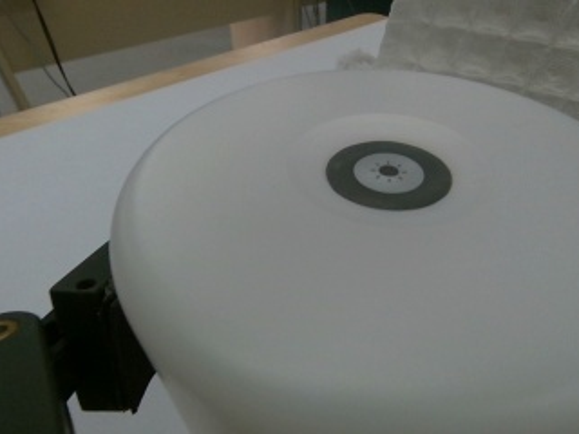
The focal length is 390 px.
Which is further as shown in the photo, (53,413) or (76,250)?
(76,250)

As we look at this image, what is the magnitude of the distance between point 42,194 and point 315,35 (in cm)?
37.7

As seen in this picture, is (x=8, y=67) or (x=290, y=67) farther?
(x=8, y=67)

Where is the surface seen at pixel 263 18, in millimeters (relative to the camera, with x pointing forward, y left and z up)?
(1875, 121, 941)

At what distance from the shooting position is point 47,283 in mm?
208

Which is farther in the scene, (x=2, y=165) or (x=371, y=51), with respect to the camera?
(x=371, y=51)

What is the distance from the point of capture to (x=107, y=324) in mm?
79

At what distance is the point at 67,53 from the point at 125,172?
1344 millimetres

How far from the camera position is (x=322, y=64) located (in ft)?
1.32

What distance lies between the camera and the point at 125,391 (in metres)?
0.08

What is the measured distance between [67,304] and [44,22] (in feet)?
4.99

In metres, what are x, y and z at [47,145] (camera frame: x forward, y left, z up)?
(0.308, 0.180, 0.053)

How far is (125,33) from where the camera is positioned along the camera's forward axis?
1432 mm

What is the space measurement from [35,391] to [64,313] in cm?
2.1

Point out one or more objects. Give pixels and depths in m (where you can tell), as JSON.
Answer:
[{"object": "pale table cover", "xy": [22, 198], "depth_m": 0.262}, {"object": "white waffle-textured cloth", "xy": [556, 46]}, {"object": "small dark grey ring", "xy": [388, 174]}, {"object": "white round cylinder", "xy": [409, 272]}]

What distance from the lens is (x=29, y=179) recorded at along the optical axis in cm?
27.6

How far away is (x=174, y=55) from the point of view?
175.6 centimetres

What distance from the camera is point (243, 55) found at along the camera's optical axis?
456mm
